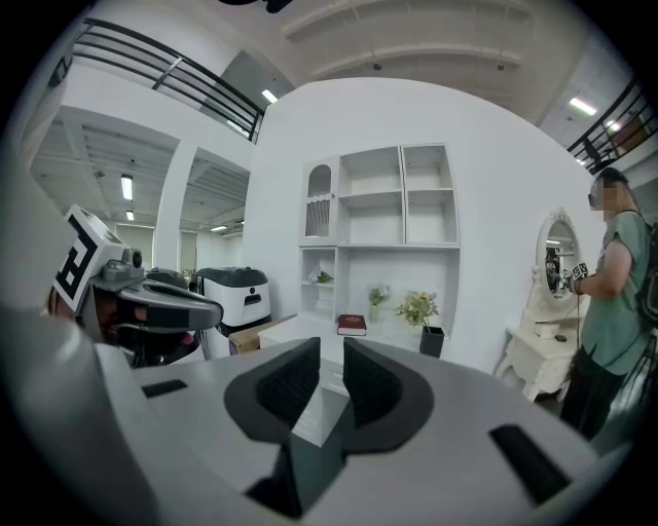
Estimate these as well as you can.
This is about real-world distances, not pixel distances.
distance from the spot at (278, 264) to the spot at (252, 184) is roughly 1.22 metres
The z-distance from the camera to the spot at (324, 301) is 1.28 metres.
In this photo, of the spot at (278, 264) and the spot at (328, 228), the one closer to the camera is the spot at (328, 228).
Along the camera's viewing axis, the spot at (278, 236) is 1.54 metres out.
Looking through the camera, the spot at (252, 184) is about 1.81 metres away.
